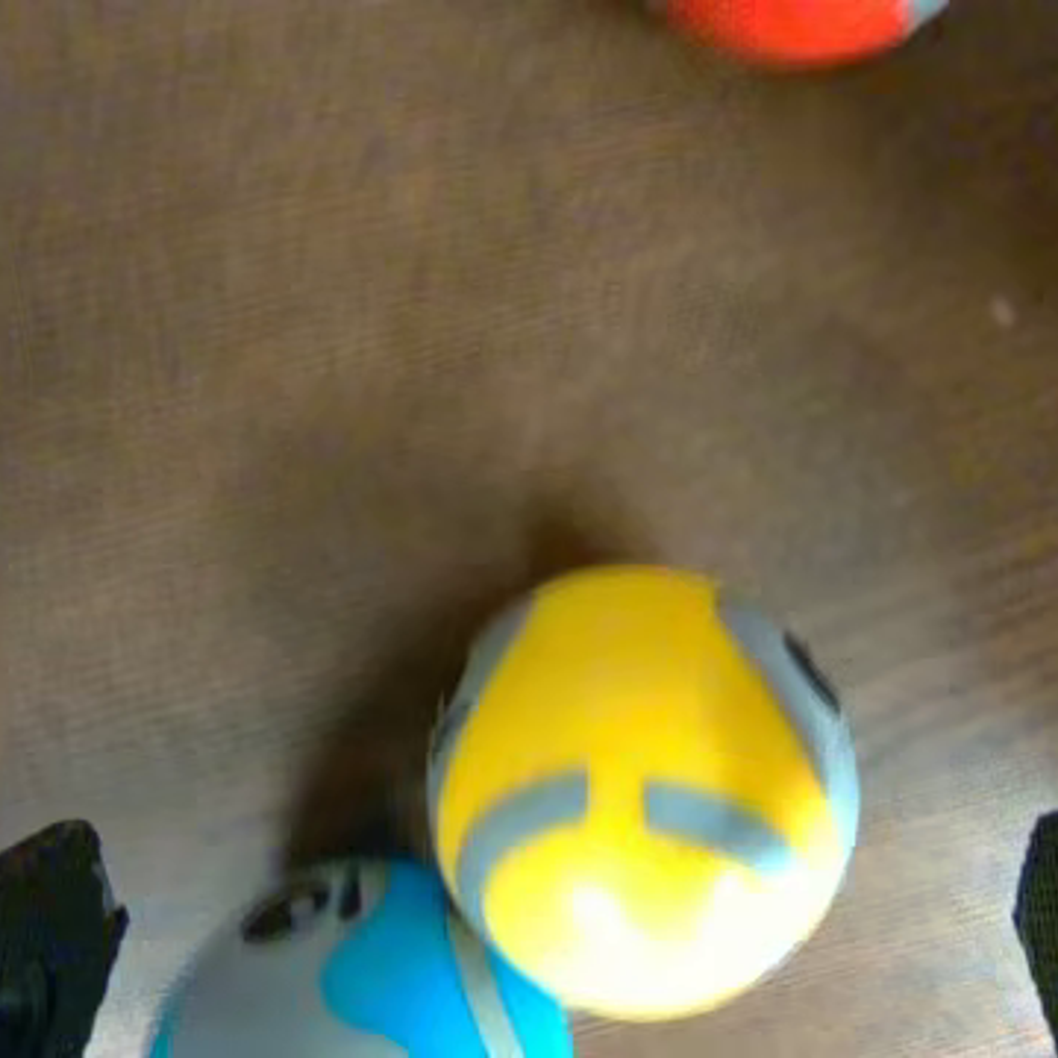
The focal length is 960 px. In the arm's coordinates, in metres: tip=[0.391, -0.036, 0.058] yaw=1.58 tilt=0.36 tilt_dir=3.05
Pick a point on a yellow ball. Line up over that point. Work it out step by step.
Yellow ball: pixel (642, 753)
Where the gripper would land: (564, 807)
Gap right in the image: about 0.009 m
Gap up in the image: about 0.007 m
Image right, in the arm's axes = (cos(yaw), sin(yaw)) = (cos(1.58), sin(1.58)) = (-0.009, 1.000)
Image up, in the arm's axes = (-sin(yaw), cos(yaw)) = (-1.000, -0.009)
Move = gap right * image right + gap up * image up = 0.009 * (-0.009, 1.000) + 0.007 * (-1.000, -0.009) = (-0.007, 0.009) m
New position = tip + move = (0.391, -0.036) + (-0.007, 0.009) = (0.384, -0.027) m
Distance to move = sqrt((-0.007)^2 + 0.009^2) = 0.011 m
Lined up before moving (within 0.02 m)? 0.011 < 0.02, so yes
